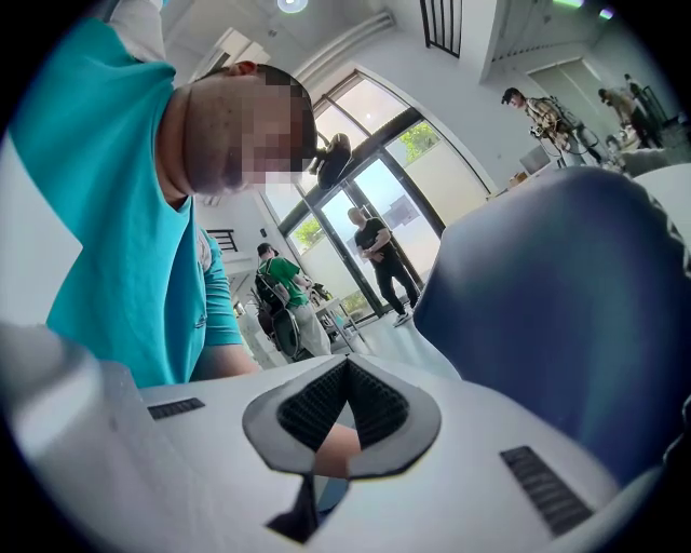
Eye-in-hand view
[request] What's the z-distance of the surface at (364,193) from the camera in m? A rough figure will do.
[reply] approx. 2.6 metres
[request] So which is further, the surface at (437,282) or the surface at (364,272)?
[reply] the surface at (364,272)
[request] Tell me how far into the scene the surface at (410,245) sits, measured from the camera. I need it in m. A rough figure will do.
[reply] approx. 2.5 metres
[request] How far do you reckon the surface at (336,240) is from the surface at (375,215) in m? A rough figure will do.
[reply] approx. 0.8 metres
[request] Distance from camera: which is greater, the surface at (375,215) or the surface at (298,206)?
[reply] the surface at (298,206)
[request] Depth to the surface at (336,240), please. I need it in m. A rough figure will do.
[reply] approx. 2.9 metres
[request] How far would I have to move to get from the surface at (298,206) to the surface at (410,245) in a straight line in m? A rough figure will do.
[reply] approx. 2.3 metres
